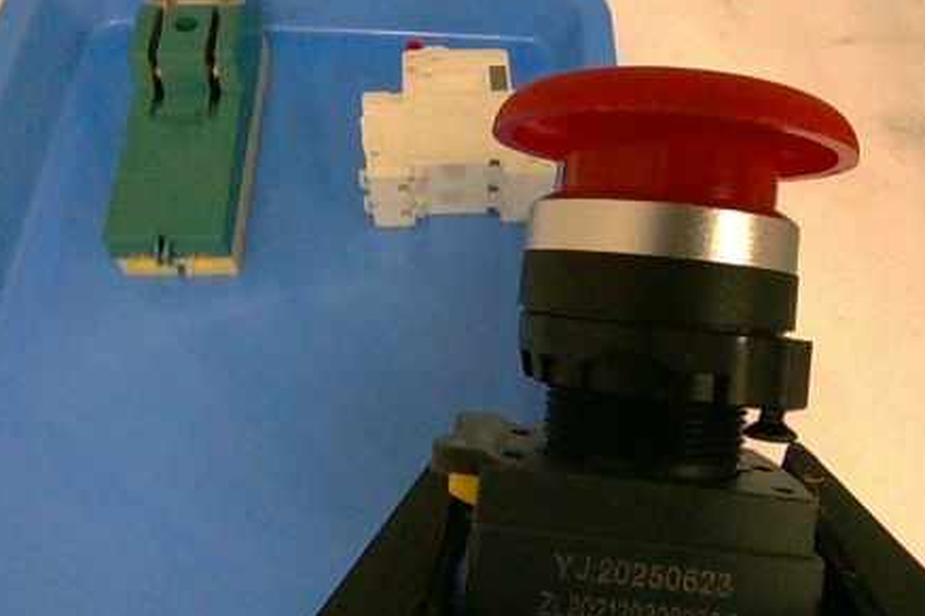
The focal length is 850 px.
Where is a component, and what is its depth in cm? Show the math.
Position in the image: (432, 145)
Opposite edges: (451, 49), (460, 214)
Span in the image = √((460 − 451)² + (214 − 49)²) = 165 px
Physical span ≈ 6.8 cm
Distance = focal length × physical span / span in the image = 850 × 6.8 / 165 = 35.0 cm
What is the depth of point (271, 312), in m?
0.319
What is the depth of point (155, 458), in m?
0.288
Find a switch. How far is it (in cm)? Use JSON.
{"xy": [185, 136], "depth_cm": 31.9}
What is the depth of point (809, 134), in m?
0.079
